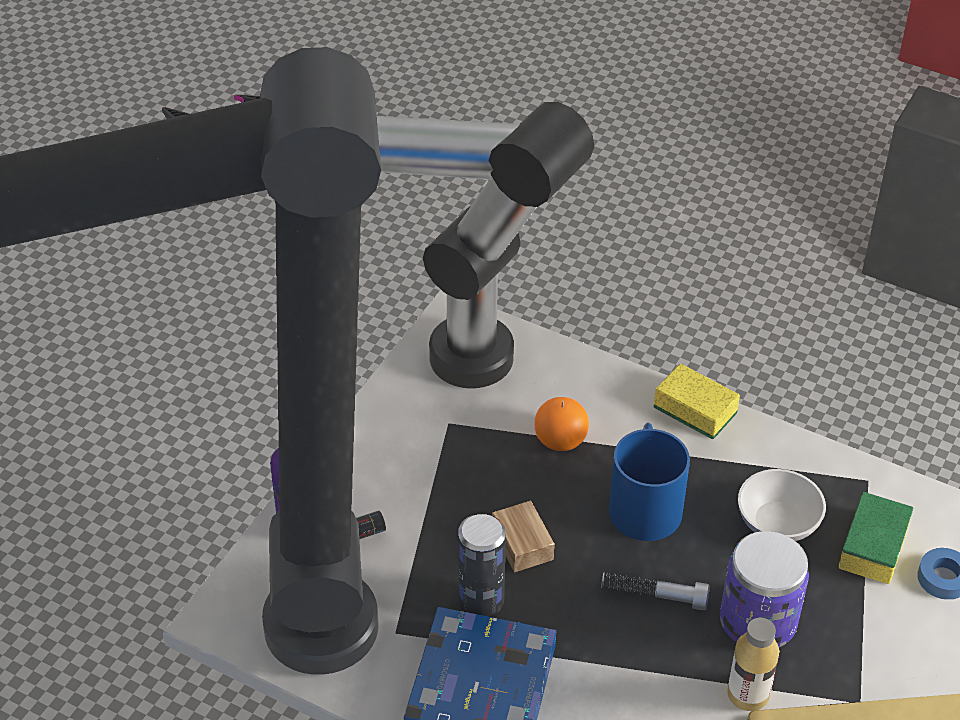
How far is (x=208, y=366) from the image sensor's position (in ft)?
10.530

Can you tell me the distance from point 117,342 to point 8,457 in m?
0.312

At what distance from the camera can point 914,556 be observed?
6.993ft

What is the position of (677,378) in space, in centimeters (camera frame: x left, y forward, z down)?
(-25.2, 228.0, 2.4)

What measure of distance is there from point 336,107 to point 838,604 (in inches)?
37.21

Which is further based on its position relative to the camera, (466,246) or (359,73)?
(466,246)

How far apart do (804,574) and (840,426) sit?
3.897ft

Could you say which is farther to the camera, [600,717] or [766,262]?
[766,262]

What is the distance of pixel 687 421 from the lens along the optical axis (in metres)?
2.265

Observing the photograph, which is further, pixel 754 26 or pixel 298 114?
pixel 754 26

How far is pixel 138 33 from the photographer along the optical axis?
3.895m

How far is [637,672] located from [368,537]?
365 mm

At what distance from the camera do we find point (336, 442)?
69.85 inches

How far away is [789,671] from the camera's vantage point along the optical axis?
201.8cm

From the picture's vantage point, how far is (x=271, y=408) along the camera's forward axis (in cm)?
314.1

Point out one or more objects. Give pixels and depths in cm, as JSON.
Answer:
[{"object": "mug", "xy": [643, 501], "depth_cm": 209.2}, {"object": "block", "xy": [525, 536], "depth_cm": 210.8}]

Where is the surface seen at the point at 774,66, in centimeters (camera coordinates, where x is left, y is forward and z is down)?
(-63.0, 382.7, -62.8)

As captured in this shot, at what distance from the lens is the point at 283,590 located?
190.7cm
